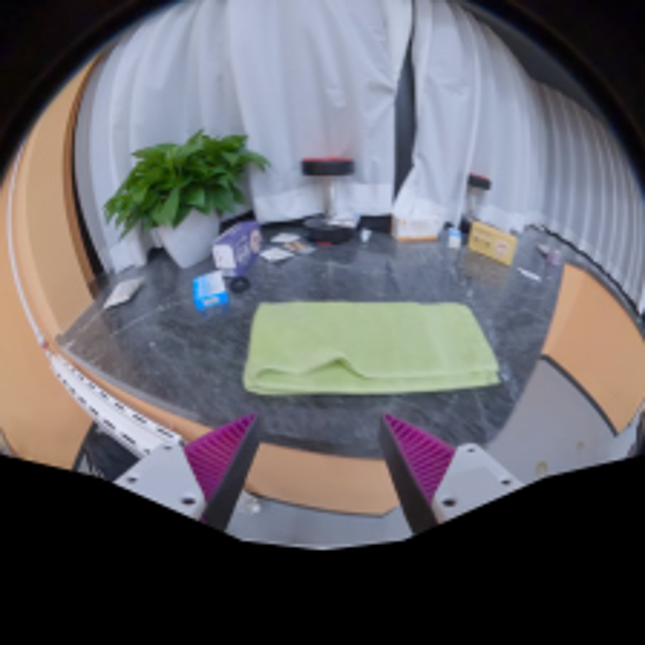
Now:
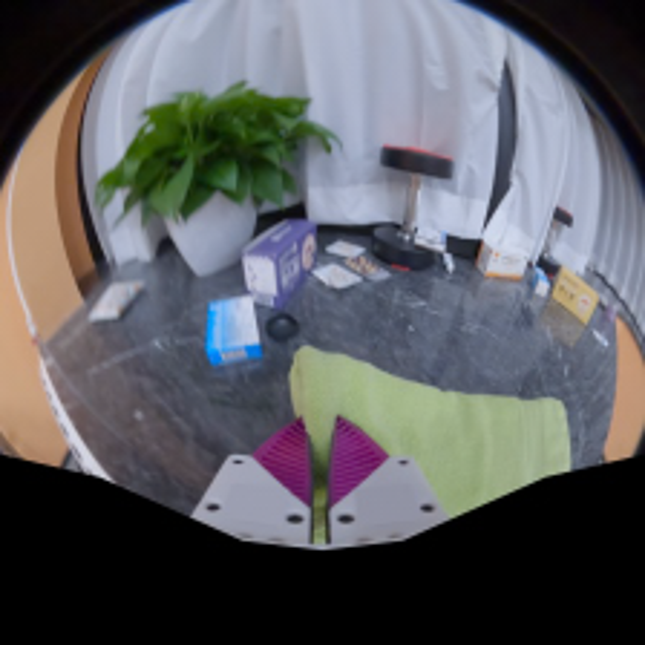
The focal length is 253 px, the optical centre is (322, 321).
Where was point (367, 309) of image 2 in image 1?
[295, 270]
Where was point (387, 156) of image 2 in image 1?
[305, 167]
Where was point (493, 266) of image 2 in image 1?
[403, 231]
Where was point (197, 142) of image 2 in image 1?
[178, 179]
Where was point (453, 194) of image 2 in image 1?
[363, 183]
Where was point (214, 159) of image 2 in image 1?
[188, 188]
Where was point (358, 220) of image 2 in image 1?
[294, 215]
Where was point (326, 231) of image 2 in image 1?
[271, 227]
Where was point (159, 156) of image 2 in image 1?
[153, 188]
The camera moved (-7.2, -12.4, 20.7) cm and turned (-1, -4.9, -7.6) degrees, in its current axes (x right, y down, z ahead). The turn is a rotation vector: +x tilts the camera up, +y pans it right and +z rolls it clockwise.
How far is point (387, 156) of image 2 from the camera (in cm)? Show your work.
Match in image 1: (305, 167)
Lens distortion: too large to triangulate
Estimated depth: about 41.8 cm
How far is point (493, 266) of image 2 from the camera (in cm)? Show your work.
Match in image 1: (403, 231)
Lens distortion: too large to triangulate
Estimated depth: about 52.8 cm
